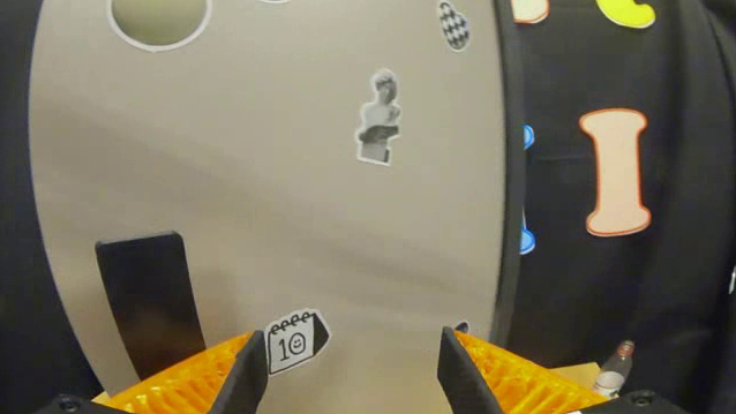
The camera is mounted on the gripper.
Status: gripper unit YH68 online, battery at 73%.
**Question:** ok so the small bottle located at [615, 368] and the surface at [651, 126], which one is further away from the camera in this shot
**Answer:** the surface at [651, 126]

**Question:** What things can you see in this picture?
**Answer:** There is a pale panel with stickers, a black rectangular object, black fabric with colourful cutouts, a small bottle and two orange gripper fingers.

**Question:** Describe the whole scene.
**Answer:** A pale panel with several stickers on it, including a statue bust and a calendar page, fills most of the view, with a black rectangular object at its lower left. Dark fabric hangs on both sides, and colourful cutout shapes are on the right. Two orange and black gripper fingers reach in from the bottom, and a small bottle is at the lower right.

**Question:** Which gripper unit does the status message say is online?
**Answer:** Unit YH68.

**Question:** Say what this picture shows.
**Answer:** A gripper with orange fingers faces a pale panel decorated with stickers, with dark fabric around it.

